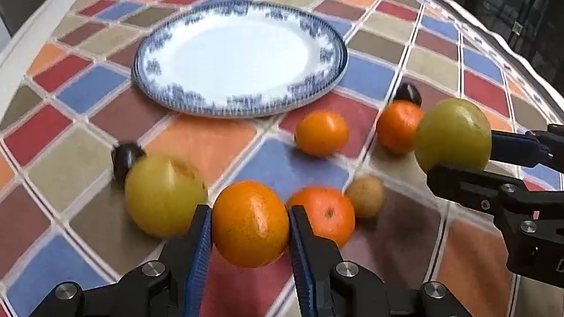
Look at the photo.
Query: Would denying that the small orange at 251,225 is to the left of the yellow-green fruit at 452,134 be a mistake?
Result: yes
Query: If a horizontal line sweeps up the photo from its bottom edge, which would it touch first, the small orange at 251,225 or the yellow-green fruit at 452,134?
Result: the small orange
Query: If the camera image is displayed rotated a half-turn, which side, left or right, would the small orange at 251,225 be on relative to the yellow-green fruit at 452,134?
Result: right
